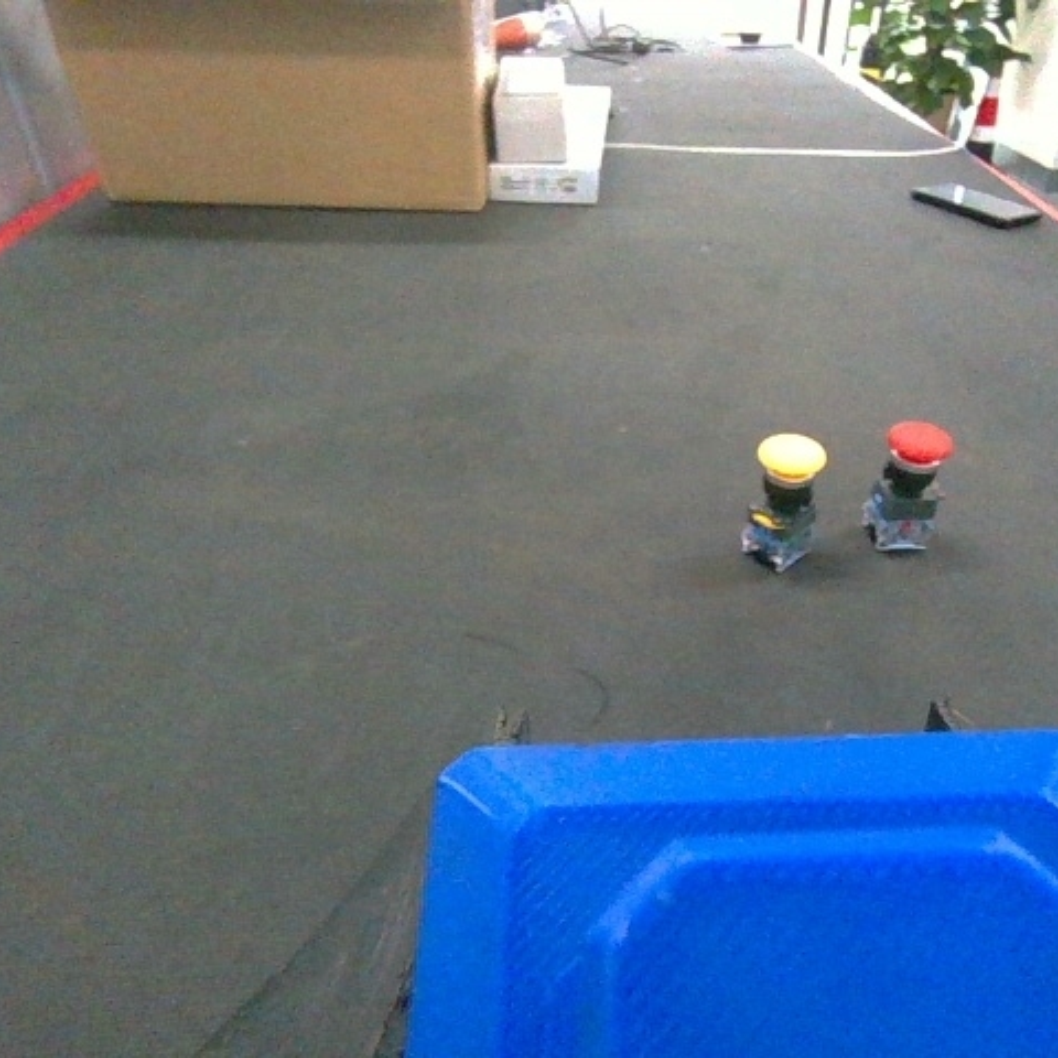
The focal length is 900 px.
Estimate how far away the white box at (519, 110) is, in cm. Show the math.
Physical span ≈ 8.4 cm
Opposite edges: (494, 110), (563, 110)
Apparent span = 563 - 494 = 69 px
Distance from the camera = focal length * physical span / apparent span = 900 * 8.4 / 69 = 109.6 cm
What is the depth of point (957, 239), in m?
1.119
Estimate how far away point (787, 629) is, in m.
0.516
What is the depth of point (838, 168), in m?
1.371
